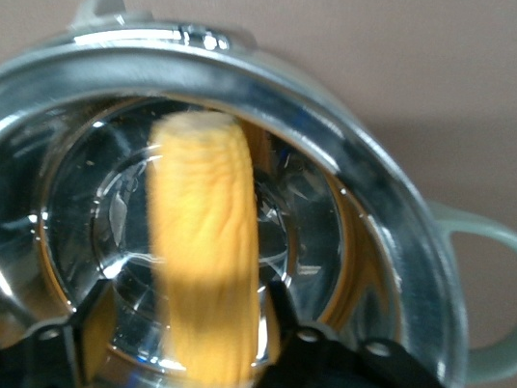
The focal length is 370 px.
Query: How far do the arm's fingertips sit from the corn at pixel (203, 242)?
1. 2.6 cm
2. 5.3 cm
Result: 1
